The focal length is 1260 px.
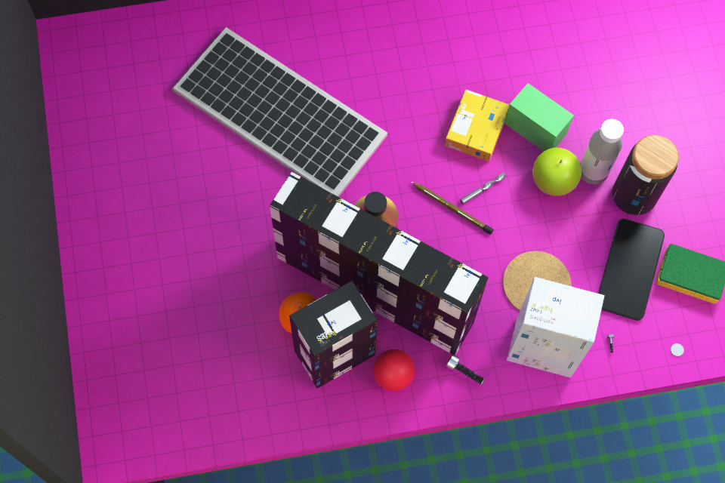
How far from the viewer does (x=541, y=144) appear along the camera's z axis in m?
1.841

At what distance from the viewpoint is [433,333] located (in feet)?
5.595

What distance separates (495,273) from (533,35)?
0.393 metres

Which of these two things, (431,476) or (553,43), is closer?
(553,43)

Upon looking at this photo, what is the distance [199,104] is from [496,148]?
1.452ft

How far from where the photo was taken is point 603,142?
5.666ft

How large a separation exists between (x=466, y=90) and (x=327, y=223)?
0.382m

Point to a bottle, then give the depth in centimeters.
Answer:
[602, 152], 174.0 centimeters

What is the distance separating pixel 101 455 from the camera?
5.542 feet

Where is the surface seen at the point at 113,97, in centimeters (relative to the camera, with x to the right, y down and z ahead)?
(-37.1, -21.4, 187.7)

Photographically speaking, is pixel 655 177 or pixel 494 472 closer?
pixel 655 177

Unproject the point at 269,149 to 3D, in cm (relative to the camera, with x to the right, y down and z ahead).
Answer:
(-13.5, -13.4, 183.5)

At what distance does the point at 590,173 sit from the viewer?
5.931 ft

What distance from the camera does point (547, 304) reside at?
1.584m

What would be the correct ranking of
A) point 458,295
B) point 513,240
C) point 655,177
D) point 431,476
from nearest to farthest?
point 458,295
point 655,177
point 513,240
point 431,476

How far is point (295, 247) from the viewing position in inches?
66.89

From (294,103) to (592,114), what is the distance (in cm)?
44.3

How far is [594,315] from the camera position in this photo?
1580 mm

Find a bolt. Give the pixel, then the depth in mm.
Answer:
[461, 367], 1721 mm
